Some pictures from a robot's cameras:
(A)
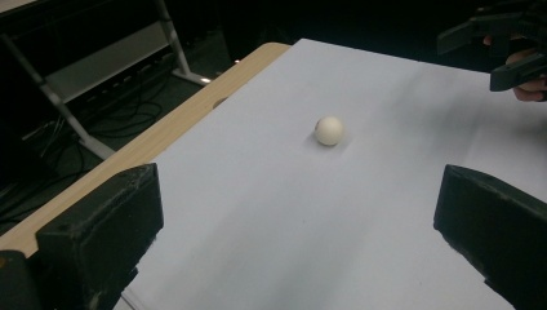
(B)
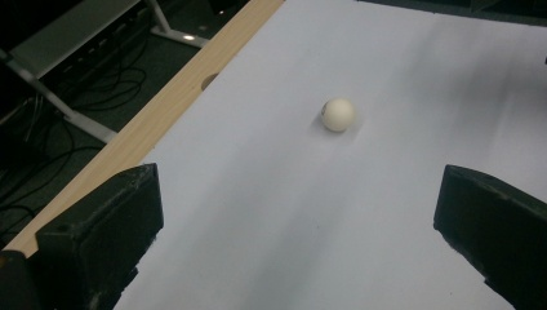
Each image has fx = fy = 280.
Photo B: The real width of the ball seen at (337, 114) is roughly forty-two millimetres.
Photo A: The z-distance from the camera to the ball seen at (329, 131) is three hundred seventy-two millimetres.
